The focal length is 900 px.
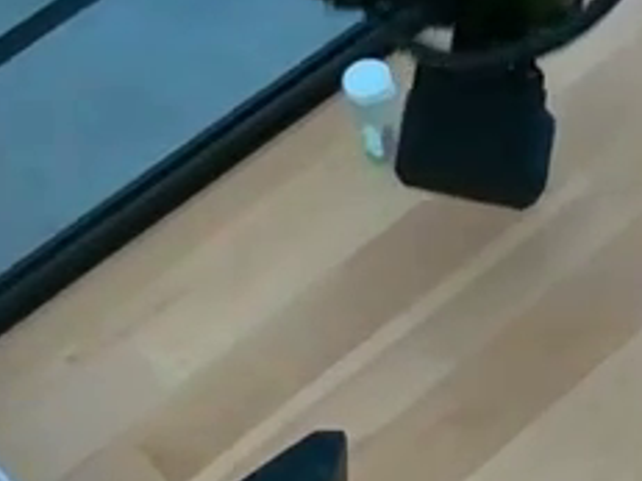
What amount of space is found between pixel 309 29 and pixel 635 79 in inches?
54.05

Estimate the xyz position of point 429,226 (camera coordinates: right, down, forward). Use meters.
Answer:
(0.063, -0.007, 0.517)

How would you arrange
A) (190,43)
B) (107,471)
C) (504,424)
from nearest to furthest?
(504,424) → (107,471) → (190,43)

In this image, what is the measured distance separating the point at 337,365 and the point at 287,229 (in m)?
0.094

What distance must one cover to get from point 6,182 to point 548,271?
150.2 cm

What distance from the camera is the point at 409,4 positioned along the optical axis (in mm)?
368

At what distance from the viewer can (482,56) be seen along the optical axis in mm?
368

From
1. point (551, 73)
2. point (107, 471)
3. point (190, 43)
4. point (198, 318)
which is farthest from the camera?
point (190, 43)

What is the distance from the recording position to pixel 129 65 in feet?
6.250

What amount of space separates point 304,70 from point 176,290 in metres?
0.157

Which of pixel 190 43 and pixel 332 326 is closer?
pixel 332 326

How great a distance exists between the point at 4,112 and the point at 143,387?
1533mm

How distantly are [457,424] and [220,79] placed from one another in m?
1.466

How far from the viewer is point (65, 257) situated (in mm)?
541

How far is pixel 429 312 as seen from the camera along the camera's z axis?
1.599ft

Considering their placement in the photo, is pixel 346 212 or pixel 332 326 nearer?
pixel 332 326

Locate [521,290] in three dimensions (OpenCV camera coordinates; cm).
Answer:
(11.0, 2.7, 48.3)

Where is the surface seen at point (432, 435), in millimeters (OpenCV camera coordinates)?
(57, 100, 450)

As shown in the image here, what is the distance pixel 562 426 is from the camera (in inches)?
17.23

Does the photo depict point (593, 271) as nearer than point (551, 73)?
Yes

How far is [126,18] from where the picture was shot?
1.984 m

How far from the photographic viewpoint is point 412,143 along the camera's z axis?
14.36 inches

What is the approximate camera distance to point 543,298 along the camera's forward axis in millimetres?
477
